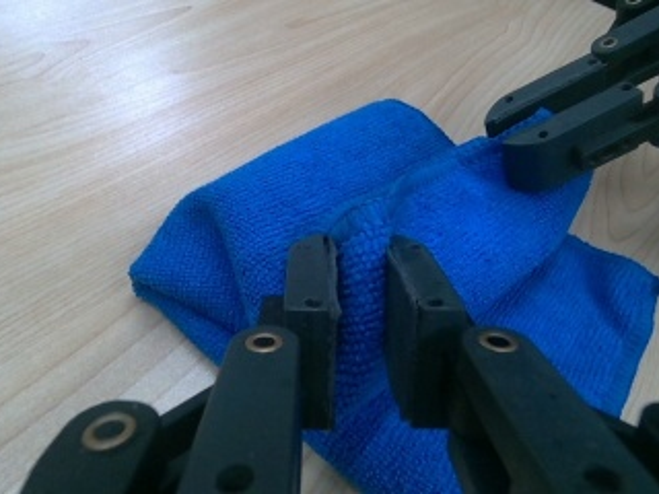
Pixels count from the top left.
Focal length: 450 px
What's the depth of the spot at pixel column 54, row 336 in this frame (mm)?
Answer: About 137 mm
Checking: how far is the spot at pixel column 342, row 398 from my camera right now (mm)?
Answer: About 94 mm
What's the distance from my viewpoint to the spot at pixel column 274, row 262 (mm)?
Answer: About 127 mm
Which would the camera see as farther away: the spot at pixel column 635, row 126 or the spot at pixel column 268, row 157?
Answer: The spot at pixel column 268, row 157
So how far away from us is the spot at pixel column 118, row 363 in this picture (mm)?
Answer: About 137 mm
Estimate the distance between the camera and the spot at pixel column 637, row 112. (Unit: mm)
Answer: About 136 mm
